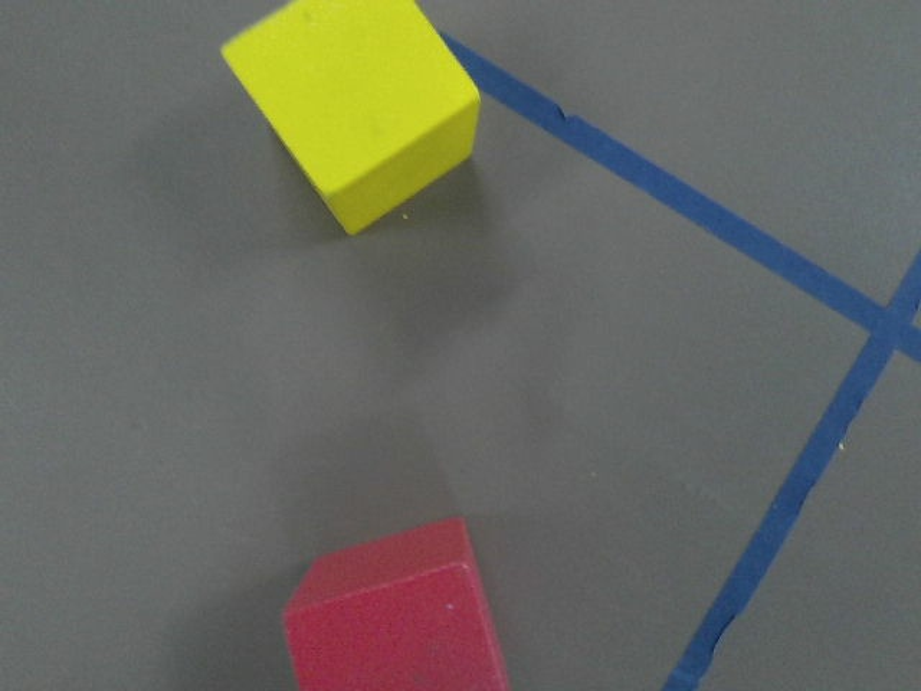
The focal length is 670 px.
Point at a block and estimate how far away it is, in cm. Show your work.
Location: (356, 82)
Edge pixels: (285, 143), (438, 35)
Size in the image = √((438 - 285)² + (143 - 35)²) = 187 px
Physical size ≈ 4.9 cm
Distance = focal length · physical size / size in the image = 670 · 4.9 / 187 = 17.6 cm
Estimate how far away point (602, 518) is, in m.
0.222
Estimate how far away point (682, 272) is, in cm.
22.5
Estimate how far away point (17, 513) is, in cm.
21.6
